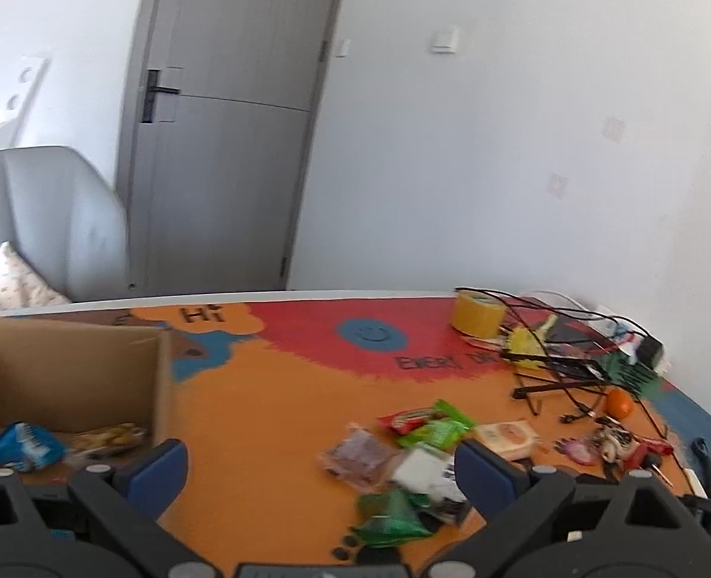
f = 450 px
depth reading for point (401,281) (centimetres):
149.4
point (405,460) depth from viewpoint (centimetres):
33.5
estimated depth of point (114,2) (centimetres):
135.0
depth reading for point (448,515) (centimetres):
29.8
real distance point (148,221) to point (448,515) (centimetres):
188.9
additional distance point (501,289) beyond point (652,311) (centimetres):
36.6
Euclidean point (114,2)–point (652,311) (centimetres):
208.6
